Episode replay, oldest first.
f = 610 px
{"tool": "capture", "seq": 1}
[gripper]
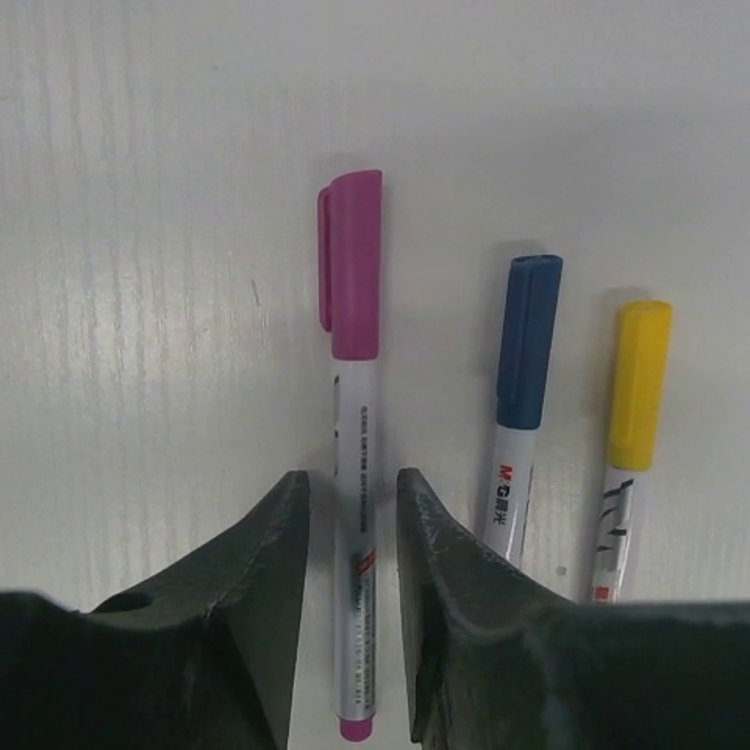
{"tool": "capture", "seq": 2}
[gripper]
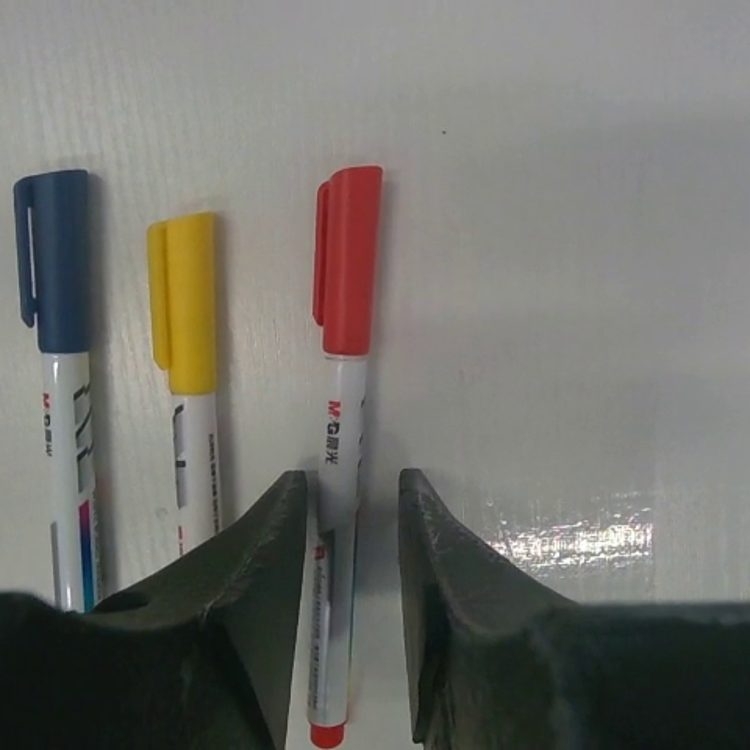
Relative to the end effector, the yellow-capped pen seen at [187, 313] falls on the left.
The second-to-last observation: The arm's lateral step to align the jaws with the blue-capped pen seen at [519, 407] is 4.0 cm to the right.
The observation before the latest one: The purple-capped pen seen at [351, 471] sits 0.3 cm from the gripper's fingertips.
